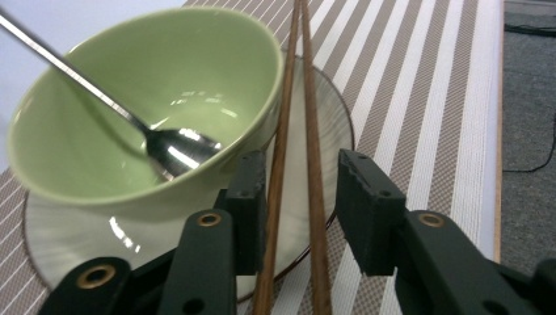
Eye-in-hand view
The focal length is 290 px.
the surface at <47, 97> z-depth	14 cm
sensor-to-surface at <236, 134> distance	18 cm
range to the surface at <213, 16>	16 cm
the surface at <66, 100> distance from viewpoint	15 cm
the surface at <199, 143> depth from viewpoint	15 cm
